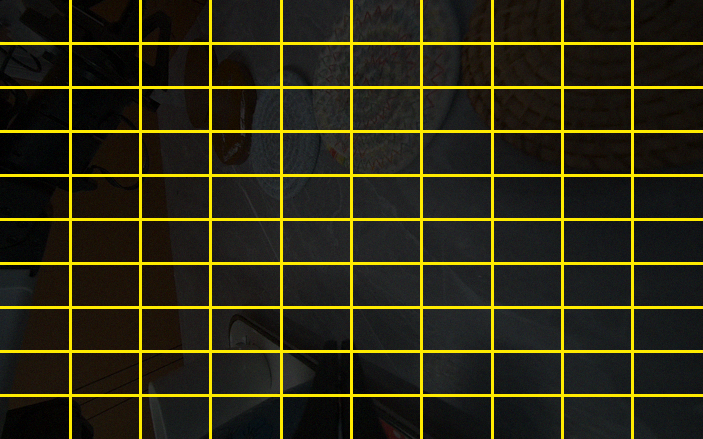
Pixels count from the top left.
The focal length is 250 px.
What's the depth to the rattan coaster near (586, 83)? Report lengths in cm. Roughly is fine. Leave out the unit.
9
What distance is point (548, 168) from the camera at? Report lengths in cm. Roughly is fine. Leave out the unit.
10
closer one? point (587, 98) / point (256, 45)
point (587, 98)
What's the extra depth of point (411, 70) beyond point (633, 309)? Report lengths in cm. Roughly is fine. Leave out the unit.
4
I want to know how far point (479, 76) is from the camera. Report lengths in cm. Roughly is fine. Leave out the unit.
11
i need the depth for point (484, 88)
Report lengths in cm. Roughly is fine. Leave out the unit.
11
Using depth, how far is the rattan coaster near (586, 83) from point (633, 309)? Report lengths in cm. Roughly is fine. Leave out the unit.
8
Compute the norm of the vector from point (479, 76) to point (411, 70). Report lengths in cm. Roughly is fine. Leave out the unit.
4
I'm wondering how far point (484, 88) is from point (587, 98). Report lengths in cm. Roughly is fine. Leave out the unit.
4
